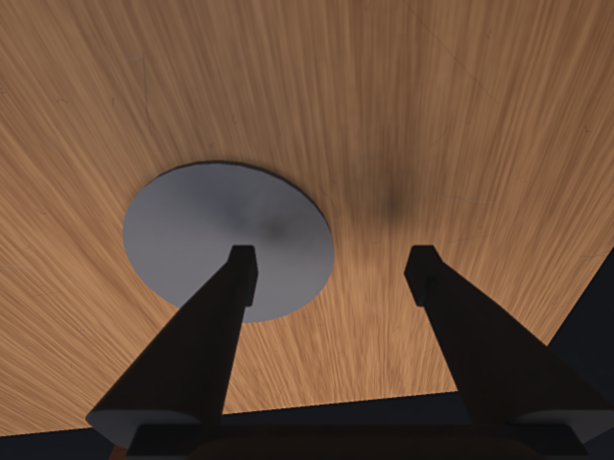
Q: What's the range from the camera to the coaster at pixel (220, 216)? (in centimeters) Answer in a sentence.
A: The camera sees the coaster at pixel (220, 216) at a depth of 11.6 cm.
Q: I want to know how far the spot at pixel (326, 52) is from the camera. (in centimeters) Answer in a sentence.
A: The spot at pixel (326, 52) lies at roughly 8.6 cm from the camera.
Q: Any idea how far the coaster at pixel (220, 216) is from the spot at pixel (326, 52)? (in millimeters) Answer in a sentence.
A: The distance from the coaster at pixel (220, 216) to the spot at pixel (326, 52) is 73 mm.
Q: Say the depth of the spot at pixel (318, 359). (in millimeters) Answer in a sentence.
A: The z-distance from the camera to the spot at pixel (318, 359) is 193 mm.
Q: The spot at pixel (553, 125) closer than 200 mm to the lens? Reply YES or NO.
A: YES
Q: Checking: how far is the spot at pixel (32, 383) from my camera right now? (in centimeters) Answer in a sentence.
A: The z-distance from the camera to the spot at pixel (32, 383) is 20.0 cm.
